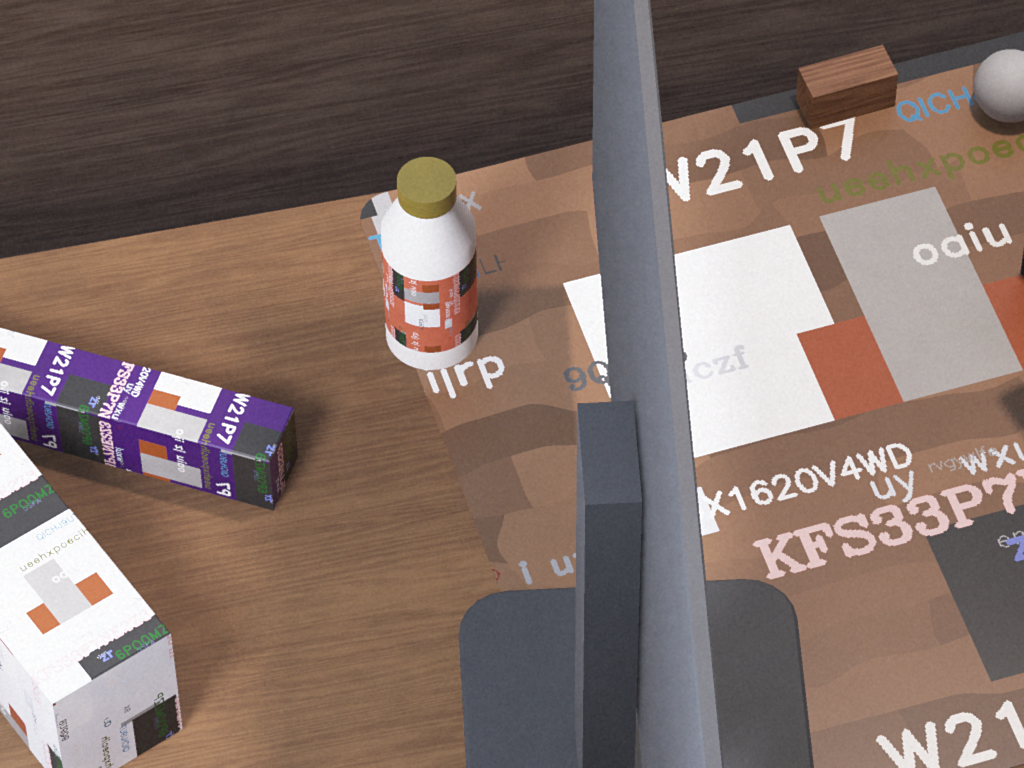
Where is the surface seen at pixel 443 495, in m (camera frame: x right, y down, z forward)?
(-0.035, 0.057, 2.344)

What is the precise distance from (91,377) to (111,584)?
0.164 metres

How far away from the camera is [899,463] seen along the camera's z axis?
92.66 inches

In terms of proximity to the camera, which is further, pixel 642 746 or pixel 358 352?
pixel 358 352

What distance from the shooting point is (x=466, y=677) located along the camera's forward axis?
2.267 metres

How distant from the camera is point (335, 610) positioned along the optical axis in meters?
2.303

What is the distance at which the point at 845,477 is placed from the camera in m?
2.349

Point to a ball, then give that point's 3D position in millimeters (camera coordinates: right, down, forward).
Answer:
[1001, 86], at (263, -160, 2458)

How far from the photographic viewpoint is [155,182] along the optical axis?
2.921 m

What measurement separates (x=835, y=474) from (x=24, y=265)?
0.448 m

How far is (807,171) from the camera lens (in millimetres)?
2468

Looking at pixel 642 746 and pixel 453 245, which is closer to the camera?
pixel 642 746

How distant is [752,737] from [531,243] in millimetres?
334

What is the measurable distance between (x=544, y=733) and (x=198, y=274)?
0.346 m

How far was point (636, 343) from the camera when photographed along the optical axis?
79.16 inches

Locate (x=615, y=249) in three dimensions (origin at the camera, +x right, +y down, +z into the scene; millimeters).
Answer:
(49, -63, 2152)

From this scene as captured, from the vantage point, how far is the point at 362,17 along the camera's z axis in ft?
9.306

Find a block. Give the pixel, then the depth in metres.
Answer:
(846,87), 2.467 metres

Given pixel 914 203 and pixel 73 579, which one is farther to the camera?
pixel 914 203
